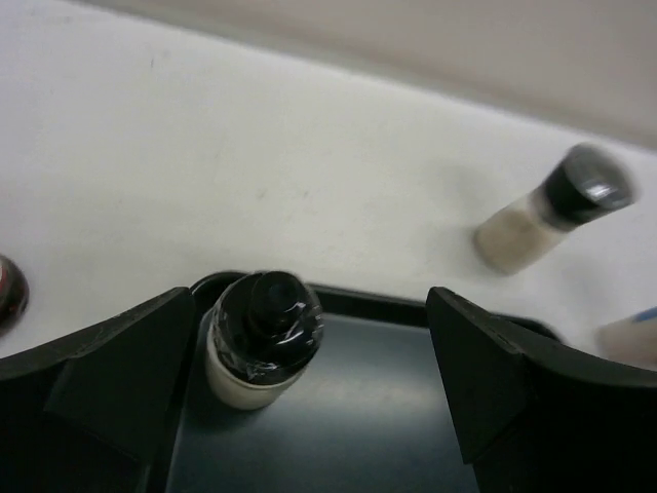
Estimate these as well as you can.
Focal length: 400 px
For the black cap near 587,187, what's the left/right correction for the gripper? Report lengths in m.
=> Right by 0.208 m.
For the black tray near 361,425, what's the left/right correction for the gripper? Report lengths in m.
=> Right by 0.036 m.
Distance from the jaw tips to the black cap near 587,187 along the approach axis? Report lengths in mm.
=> ~148 mm.
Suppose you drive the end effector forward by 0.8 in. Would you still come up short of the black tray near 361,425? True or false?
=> False.
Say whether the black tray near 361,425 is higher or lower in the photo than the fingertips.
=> Lower.
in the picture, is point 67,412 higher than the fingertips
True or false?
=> False.
